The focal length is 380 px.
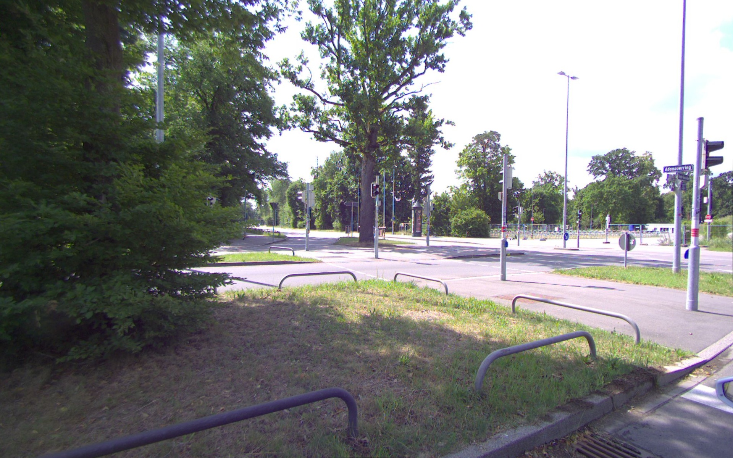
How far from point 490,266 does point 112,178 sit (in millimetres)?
12109

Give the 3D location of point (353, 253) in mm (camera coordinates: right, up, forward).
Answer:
(-694, -951, 16620)

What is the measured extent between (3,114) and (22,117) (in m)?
0.29

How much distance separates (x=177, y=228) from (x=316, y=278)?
263 inches

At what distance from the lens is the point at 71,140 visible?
3642 millimetres

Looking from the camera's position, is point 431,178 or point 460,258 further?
point 431,178

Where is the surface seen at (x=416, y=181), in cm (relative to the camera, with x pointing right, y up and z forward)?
(881, 890, 6993)

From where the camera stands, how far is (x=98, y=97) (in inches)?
137

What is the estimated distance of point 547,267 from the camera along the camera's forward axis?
13223 mm

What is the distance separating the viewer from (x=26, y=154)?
11.9ft

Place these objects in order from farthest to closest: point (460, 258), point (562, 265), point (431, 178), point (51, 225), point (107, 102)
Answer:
1. point (431, 178)
2. point (460, 258)
3. point (562, 265)
4. point (107, 102)
5. point (51, 225)

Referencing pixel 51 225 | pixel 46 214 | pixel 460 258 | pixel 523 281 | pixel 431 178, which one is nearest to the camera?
pixel 46 214

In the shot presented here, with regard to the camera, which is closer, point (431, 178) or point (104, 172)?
point (104, 172)

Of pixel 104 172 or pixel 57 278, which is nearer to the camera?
pixel 57 278

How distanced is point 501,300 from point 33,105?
23.3 feet

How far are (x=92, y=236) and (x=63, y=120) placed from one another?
3.96ft

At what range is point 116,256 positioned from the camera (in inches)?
139

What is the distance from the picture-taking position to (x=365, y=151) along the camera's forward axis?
24.1 meters

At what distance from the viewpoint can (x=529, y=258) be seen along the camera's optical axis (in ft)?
54.0

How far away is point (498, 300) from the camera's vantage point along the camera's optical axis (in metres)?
7.11

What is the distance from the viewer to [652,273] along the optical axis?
11092 mm

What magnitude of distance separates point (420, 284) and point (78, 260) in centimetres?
709

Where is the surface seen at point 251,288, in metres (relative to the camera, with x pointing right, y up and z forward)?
(-2.44, -1.12, 7.78)
